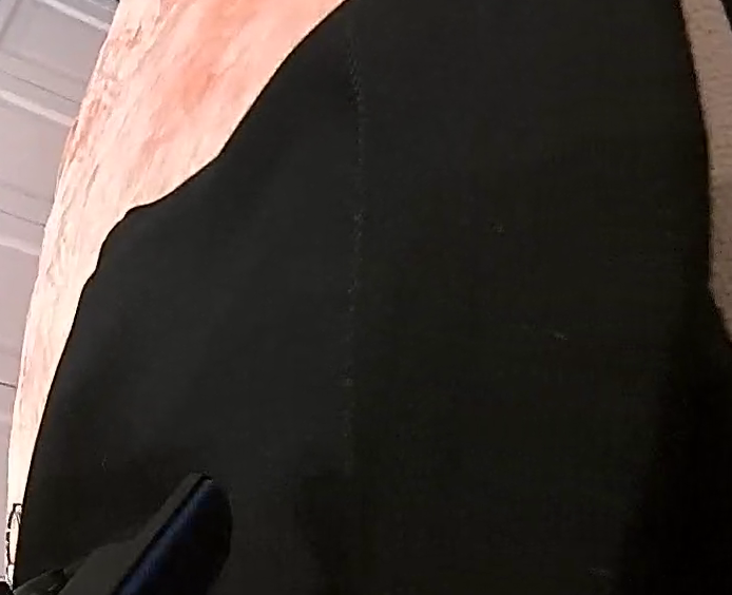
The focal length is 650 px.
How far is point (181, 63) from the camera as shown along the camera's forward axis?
0.484m

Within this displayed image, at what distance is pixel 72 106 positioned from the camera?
1594 mm

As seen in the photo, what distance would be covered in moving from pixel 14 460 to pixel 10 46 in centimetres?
136.1

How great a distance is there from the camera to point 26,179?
1444 mm

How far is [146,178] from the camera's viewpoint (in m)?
0.455

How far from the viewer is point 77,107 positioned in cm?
159.9

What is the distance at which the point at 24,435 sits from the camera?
1.994ft

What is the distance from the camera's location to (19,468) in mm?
605

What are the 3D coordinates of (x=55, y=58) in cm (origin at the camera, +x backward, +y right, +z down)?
(-160.1, -90.4, -65.1)

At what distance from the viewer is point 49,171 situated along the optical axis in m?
1.492

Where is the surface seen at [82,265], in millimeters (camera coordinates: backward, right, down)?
(-558, -262, -28)

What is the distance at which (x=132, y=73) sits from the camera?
658 millimetres

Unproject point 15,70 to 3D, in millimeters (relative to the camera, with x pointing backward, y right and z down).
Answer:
(-1504, -978, -592)
